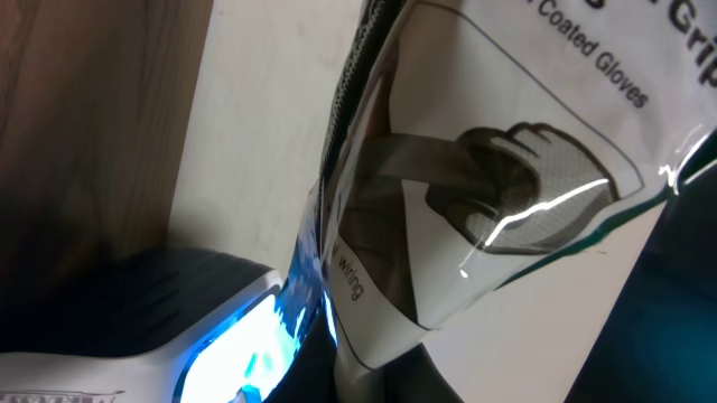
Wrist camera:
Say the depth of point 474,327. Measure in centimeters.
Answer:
About 29.7 centimeters
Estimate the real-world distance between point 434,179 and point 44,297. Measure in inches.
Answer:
About 6.5 inches
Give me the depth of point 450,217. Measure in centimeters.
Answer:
About 6.6 centimeters
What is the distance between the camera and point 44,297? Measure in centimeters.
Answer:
About 14.5 centimeters
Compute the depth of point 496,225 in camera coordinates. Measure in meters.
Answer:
About 0.065 meters
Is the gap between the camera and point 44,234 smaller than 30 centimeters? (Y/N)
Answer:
Y
